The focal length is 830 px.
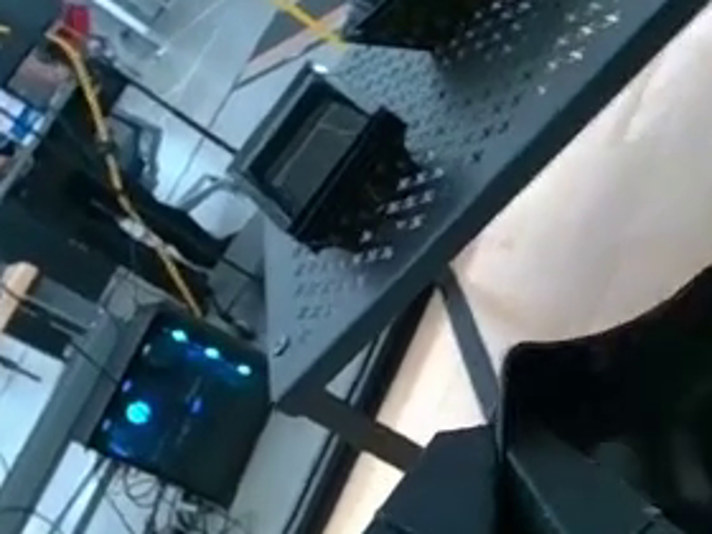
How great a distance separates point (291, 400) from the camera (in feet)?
1.050

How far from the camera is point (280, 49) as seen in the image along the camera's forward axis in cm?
443.7

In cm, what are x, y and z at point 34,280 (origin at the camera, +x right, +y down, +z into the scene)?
(-99.4, 4.6, 261.4)

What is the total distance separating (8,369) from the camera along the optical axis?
271.9 cm

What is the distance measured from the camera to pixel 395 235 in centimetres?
31.4

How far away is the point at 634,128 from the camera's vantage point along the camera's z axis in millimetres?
499

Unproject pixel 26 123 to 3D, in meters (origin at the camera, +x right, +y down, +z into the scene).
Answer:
(-1.003, -0.438, 2.595)

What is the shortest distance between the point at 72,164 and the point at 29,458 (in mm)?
947

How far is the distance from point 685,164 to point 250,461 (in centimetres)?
228.6

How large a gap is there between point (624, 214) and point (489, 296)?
0.103 metres

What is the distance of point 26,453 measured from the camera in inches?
100.84

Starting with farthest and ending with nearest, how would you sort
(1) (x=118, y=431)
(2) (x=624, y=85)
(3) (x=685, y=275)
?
1. (1) (x=118, y=431)
2. (3) (x=685, y=275)
3. (2) (x=624, y=85)

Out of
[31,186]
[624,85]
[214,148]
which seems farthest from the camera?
[214,148]

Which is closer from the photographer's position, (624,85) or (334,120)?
(624,85)

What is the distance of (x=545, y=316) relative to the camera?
471mm

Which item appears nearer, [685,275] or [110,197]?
[685,275]

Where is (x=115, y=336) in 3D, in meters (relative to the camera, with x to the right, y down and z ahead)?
(-0.735, 0.217, 2.576)

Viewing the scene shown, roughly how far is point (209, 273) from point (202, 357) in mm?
837

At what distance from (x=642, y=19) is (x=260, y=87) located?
4186 mm

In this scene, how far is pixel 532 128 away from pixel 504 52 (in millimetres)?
62

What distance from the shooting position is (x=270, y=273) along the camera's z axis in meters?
0.394

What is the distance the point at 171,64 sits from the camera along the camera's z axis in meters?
5.335

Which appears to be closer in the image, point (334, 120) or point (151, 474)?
point (334, 120)
